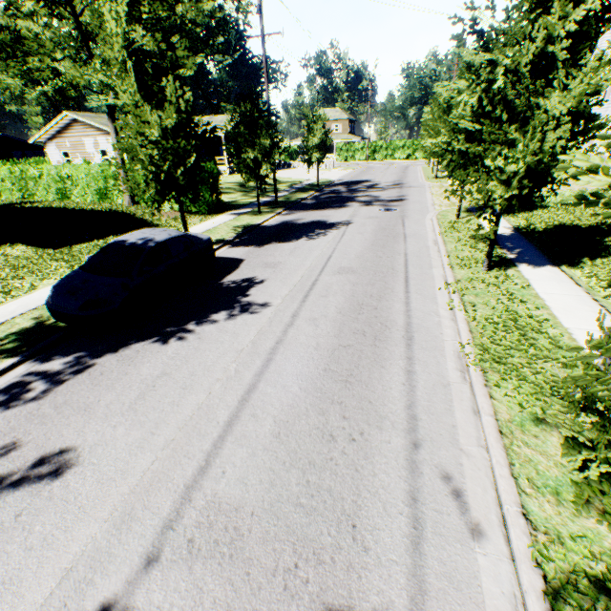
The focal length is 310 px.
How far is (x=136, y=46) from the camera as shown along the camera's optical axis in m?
9.06

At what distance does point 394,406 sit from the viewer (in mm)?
4949

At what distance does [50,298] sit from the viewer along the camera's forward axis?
24.1ft

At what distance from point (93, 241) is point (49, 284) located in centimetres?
527

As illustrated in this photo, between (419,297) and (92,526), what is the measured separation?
25.6 feet

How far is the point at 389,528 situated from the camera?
3.40m

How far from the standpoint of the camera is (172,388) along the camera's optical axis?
5.52m

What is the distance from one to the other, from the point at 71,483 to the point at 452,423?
5.35 meters

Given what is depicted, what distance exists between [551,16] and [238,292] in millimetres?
9213

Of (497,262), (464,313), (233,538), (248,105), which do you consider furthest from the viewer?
(248,105)

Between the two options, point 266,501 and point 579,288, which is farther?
point 579,288

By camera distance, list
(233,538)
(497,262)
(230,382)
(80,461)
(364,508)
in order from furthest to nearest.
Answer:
1. (497,262)
2. (230,382)
3. (80,461)
4. (364,508)
5. (233,538)

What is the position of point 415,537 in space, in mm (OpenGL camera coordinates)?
(1196, -2521, -3312)

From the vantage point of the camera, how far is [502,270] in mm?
9352

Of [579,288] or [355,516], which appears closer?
[355,516]

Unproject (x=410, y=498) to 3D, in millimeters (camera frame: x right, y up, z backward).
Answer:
(1257, -2325, -3674)

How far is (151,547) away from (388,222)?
15309 millimetres

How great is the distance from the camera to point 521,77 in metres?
6.62

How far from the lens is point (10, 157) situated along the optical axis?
44656 millimetres

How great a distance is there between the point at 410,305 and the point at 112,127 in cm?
2008

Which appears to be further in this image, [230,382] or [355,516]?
[230,382]

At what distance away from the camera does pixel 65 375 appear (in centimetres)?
599

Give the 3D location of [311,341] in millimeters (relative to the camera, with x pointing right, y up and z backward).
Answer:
(135, -778, -6641)
